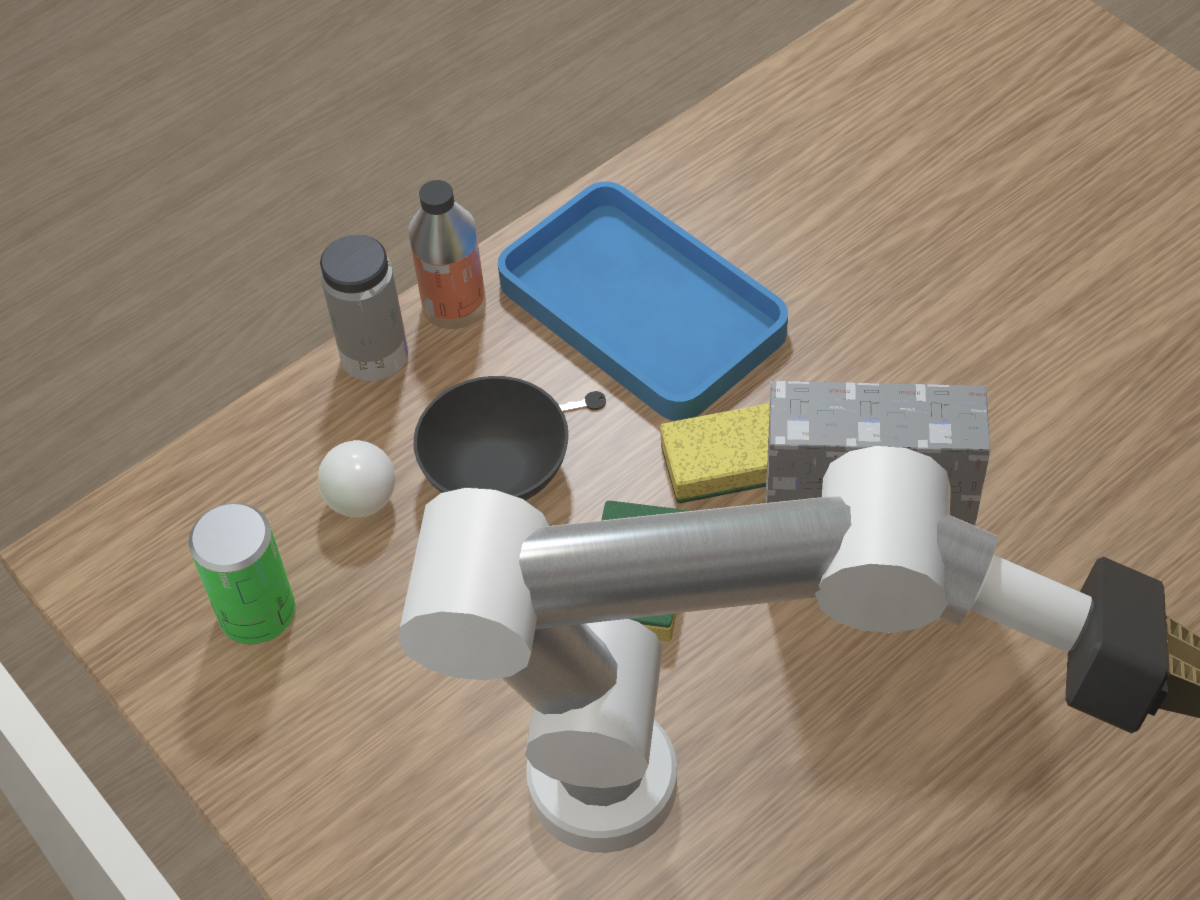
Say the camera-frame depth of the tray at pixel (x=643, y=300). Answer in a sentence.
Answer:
I'd say 1.83 meters.
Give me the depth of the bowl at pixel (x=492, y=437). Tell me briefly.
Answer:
About 1.74 meters from the camera.
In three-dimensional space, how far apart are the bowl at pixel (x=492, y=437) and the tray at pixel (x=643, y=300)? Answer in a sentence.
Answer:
That's roughly 0.21 meters.
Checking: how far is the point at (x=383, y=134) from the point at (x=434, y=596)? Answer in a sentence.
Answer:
It's about 2.14 meters.
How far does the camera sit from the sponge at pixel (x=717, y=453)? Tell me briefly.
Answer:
Somewhere near 1.69 meters.
